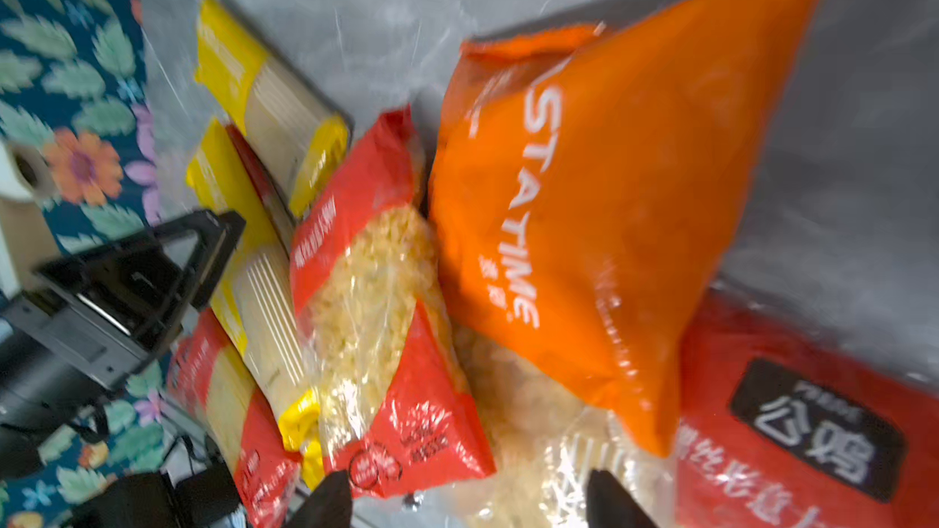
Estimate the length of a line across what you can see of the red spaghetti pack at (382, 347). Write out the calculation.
True size ≈ 18.2 cm
Edge pixels: (341, 166), (415, 489)
Size in pixels = √((415 − 341)² + (489 − 166)²) = 331 px
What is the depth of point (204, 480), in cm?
45.3
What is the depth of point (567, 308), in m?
0.147
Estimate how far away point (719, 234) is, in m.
0.117
